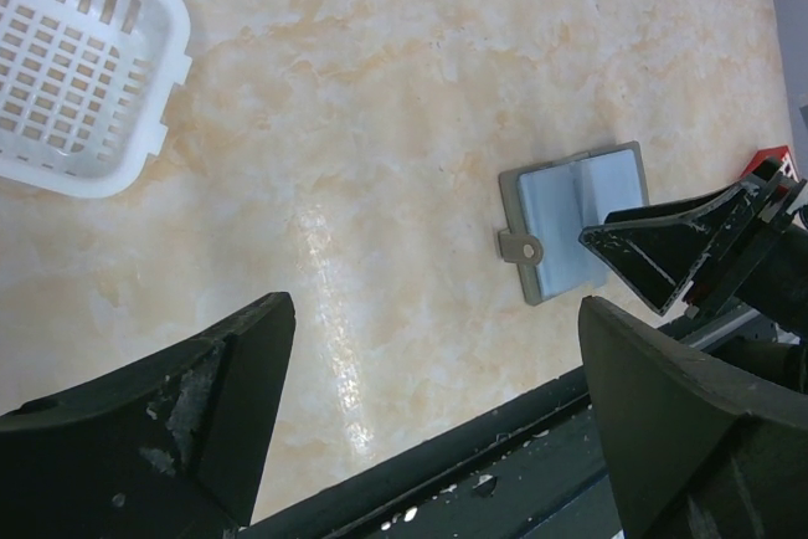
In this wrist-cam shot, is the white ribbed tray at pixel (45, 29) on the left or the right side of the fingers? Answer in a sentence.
Pretty sure it's left.
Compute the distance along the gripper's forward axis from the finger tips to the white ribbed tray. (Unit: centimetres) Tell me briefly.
Roughly 15.0 cm ahead of the tips.
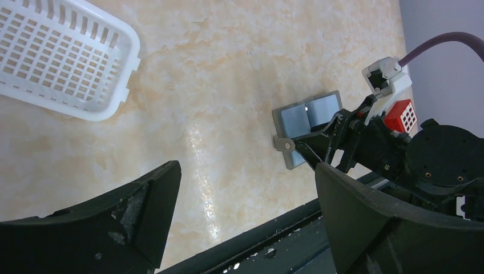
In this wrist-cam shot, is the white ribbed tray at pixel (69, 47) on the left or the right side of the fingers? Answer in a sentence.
Pretty sure it's left.
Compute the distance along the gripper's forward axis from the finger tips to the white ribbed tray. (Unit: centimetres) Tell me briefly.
Roughly 15.0 cm ahead of the tips.
